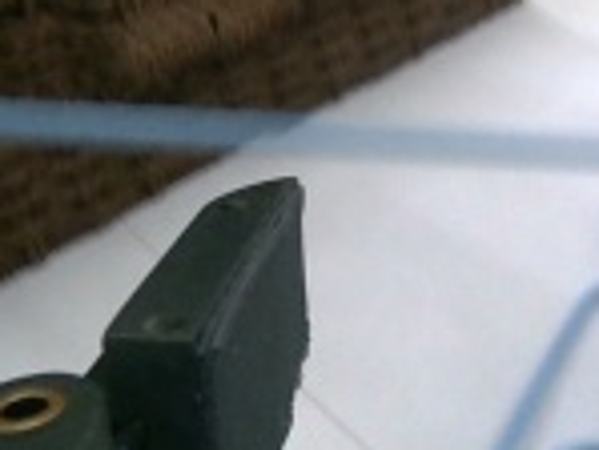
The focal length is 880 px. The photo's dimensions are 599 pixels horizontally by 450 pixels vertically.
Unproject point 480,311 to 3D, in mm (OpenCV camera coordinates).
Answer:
(65, 31, 310)

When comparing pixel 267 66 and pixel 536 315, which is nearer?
pixel 536 315

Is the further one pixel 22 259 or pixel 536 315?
pixel 22 259

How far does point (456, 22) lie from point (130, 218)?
19.1cm

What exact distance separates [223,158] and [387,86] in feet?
0.288

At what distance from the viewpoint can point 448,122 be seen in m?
0.397

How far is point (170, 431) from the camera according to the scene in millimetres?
73

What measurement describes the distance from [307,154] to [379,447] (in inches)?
6.16

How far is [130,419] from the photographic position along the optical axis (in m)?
0.073

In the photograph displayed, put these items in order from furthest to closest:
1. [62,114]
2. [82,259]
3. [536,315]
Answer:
1. [82,259]
2. [62,114]
3. [536,315]

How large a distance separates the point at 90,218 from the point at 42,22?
0.287ft

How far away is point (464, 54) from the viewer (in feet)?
1.430

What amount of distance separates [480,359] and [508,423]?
0.092 ft

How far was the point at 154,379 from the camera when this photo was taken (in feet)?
0.234

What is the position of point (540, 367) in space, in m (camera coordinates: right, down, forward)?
(0.081, 0.048, 0.288)

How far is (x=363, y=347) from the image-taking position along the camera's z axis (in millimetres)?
309

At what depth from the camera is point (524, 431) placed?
270mm

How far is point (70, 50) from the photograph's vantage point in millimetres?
331

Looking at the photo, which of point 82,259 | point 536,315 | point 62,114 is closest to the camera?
point 536,315

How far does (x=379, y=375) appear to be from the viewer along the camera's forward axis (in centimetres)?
29.8

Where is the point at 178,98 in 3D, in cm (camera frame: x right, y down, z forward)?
(-4.7, -5.2, 37.2)

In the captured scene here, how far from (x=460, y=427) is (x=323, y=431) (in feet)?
0.144
